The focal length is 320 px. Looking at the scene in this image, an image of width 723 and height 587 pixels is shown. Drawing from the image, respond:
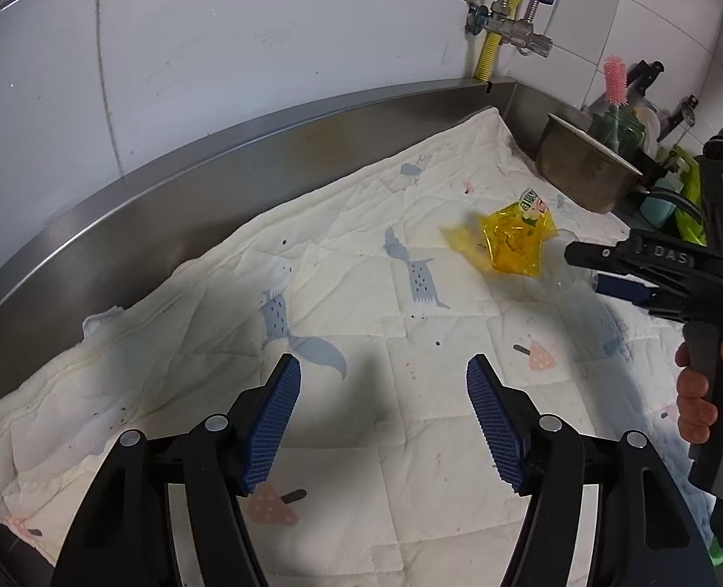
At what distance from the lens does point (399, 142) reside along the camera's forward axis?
10.22 inches

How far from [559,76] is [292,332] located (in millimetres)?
628

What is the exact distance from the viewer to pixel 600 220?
36.7 centimetres

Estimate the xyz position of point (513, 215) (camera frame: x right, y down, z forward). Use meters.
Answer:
(0.119, -0.061, 0.225)

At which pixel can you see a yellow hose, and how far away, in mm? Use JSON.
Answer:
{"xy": [489, 42], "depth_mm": 308}

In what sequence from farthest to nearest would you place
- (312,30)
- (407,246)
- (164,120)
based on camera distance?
(407,246)
(312,30)
(164,120)

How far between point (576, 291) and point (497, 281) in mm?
94

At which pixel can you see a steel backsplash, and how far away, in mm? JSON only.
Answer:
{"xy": [200, 187], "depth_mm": 132}

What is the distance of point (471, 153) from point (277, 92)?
0.989 feet

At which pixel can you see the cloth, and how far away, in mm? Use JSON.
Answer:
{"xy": [330, 306], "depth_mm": 215}

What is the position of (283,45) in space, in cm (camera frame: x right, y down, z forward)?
(-4.7, -13.7, 13.5)

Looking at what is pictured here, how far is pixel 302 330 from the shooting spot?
0.202 m

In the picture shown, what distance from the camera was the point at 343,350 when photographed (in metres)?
0.196

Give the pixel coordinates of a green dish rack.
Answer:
[689, 226]

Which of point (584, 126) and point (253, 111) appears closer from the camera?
point (253, 111)

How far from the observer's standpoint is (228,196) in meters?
0.149

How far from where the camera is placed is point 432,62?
260 millimetres

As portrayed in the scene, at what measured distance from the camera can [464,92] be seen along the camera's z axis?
30.9 cm

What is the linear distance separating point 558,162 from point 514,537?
46.0 cm

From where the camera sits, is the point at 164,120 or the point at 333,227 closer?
the point at 164,120

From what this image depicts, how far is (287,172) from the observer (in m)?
0.175
